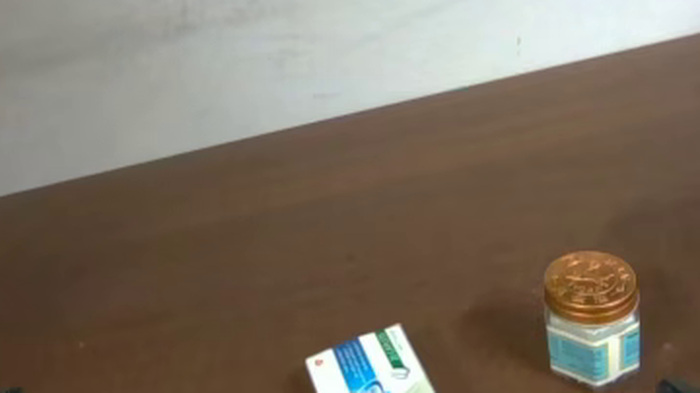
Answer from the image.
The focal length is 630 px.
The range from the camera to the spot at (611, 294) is 0.27 m.
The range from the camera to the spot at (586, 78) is 0.57 m.
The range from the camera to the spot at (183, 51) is 0.61 m.
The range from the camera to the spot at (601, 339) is 0.27 m.
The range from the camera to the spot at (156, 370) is 0.38 m.
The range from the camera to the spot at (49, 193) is 0.65 m.
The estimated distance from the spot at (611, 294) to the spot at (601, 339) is 0.02 m.
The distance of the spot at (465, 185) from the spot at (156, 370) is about 0.25 m.
